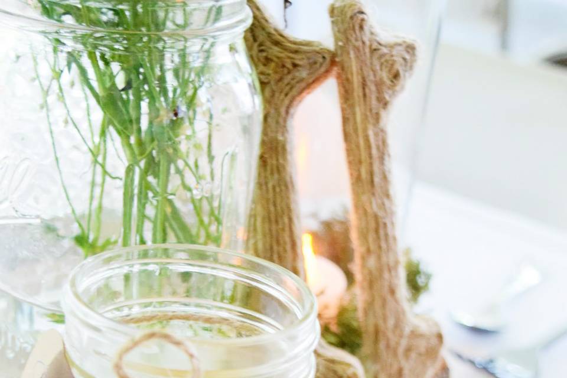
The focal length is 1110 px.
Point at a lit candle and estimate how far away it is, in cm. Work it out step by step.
Location: (323, 280)
Endpoints: (307, 233), (335, 317)
Size in the image = √((335 − 307)² + (317 − 233)²) = 89 px
Actual size ≈ 3.9 cm
Depth = focal length × actual size / size in the image = 1110 × 3.9 / 89 = 48.6 cm
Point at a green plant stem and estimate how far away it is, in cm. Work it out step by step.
Location: (128, 204)
Endpoints: (126, 246), (130, 164)
Size in the image = √((130 − 126)² + (246 − 164)²) = 82 px
Actual size ≈ 2.9 cm
Depth = focal length × actual size / size in the image = 1110 × 2.9 / 82 = 39.3 cm
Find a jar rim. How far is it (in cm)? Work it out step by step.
Location: (134, 330)
Endpoints: (67, 284), (316, 305)
Size in the image = √((316 − 67)² + (305 − 284)²) = 250 px
Actual size ≈ 7.7 cm
Depth = focal length × actual size / size in the image = 1110 × 7.7 / 250 = 34.2 cm
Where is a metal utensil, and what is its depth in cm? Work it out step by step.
Location: (495, 305)
Endpoints: (466, 326), (539, 271)
Size in the image = √((539 − 466)² + (326 − 271)²) = 91 px
Actual size ≈ 4.6 cm
Depth = focal length × actual size / size in the image = 1110 × 4.6 / 91 = 56.1 cm
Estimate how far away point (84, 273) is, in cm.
35.3
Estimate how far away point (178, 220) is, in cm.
39.5
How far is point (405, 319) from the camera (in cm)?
44.8
